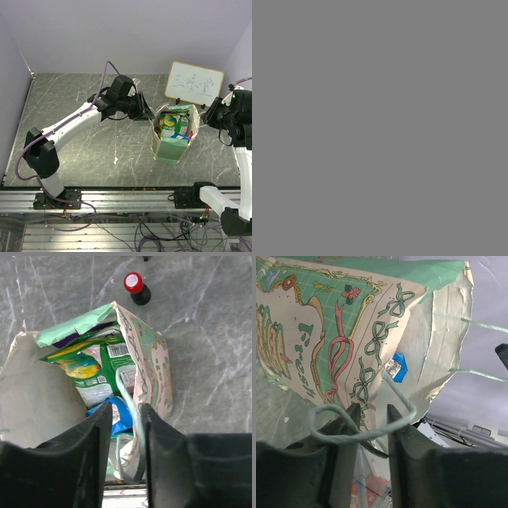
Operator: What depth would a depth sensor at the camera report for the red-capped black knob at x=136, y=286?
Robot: ~378mm
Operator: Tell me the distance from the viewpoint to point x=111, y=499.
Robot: ~474mm
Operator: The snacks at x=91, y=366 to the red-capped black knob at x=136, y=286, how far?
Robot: ~187mm
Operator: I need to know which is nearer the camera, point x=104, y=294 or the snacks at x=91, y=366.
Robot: the snacks at x=91, y=366
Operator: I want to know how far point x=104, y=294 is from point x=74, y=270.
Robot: ~105mm
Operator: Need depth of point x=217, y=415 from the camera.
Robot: ~400mm
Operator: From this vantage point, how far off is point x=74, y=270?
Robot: ~502mm
